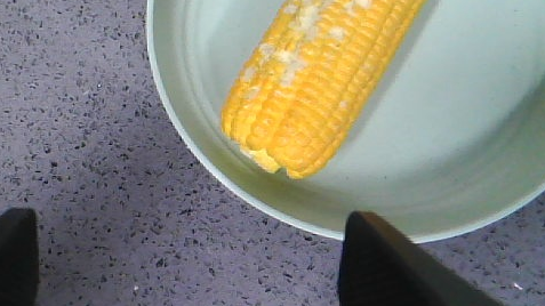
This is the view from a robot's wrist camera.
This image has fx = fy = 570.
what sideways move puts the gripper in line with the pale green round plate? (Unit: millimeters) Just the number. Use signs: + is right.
108
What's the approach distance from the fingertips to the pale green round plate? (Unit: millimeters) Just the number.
115
